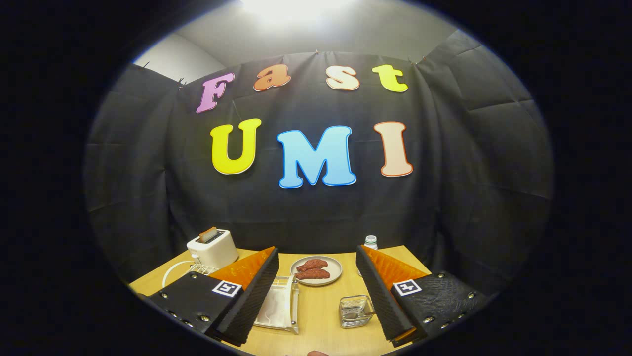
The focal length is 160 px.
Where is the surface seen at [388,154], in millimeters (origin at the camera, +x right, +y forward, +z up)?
(308, 683, 157)

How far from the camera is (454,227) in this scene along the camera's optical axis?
57.6 centimetres

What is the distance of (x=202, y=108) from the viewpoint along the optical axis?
688 mm

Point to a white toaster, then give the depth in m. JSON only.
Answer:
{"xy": [213, 248], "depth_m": 0.458}

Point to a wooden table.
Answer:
(321, 321)

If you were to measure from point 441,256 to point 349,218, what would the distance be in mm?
628

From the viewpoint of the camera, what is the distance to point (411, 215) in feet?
2.270

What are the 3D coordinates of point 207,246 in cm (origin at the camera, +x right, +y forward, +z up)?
(-40.6, 43.1, -25.6)

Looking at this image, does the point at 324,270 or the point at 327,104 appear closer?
the point at 324,270

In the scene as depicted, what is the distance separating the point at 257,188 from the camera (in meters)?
0.717

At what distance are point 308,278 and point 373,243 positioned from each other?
10.75 inches

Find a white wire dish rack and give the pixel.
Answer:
(201, 269)

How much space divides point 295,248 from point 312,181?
38.6 cm

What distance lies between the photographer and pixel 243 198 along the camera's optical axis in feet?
2.362

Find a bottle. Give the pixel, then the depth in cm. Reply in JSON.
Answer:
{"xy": [371, 241], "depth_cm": 45.3}

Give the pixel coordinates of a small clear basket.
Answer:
(355, 311)

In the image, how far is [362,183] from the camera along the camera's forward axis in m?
0.695

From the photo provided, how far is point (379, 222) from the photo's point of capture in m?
0.699

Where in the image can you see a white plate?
(171, 273)

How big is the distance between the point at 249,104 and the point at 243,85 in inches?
7.65

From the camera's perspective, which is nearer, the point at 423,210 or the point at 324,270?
the point at 324,270

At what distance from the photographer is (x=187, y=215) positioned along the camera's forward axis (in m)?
0.713
